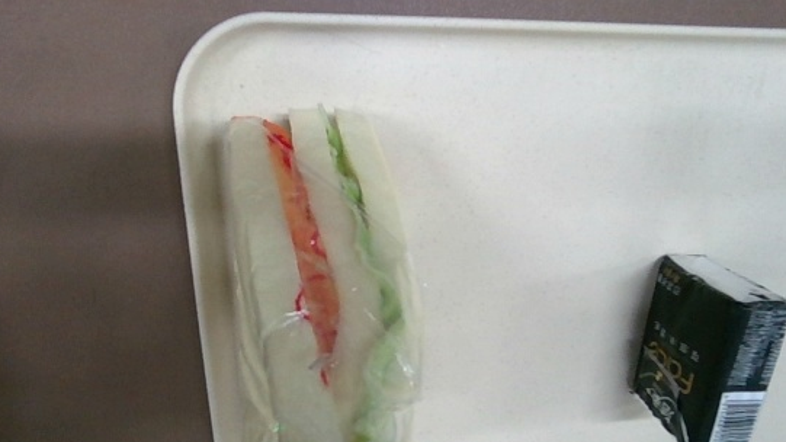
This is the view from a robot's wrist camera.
* **longest side of the black box at x=708, y=358 (inches):** 3.0
